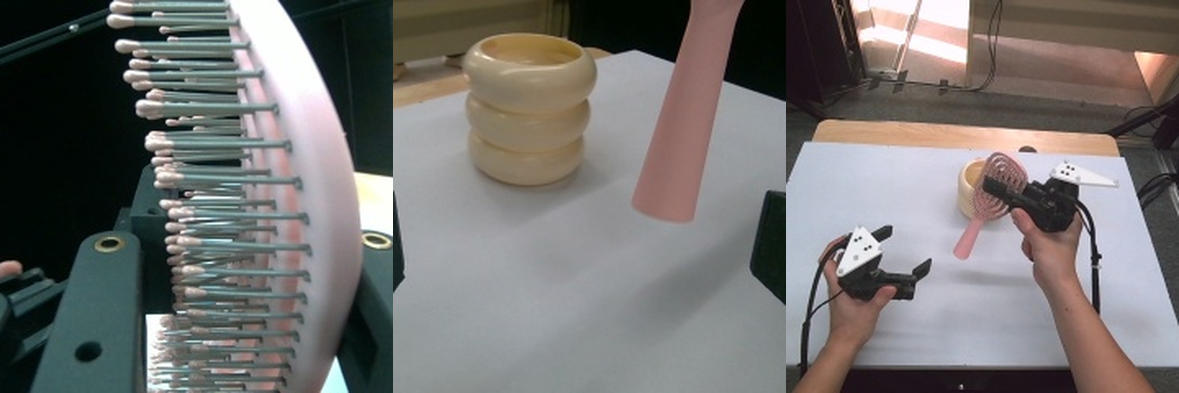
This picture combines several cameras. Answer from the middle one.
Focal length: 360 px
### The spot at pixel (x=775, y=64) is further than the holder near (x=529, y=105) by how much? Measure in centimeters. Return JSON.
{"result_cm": 68.1}

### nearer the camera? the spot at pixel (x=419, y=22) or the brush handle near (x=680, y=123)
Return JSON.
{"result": "brush handle near (x=680, y=123)"}

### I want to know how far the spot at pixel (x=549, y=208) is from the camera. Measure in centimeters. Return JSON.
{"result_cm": 27.7}

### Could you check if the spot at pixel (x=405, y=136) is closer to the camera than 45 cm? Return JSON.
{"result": true}

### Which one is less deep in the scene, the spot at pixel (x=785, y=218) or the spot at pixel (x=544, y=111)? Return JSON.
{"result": "spot at pixel (x=785, y=218)"}

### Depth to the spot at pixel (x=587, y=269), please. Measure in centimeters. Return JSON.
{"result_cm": 23.5}

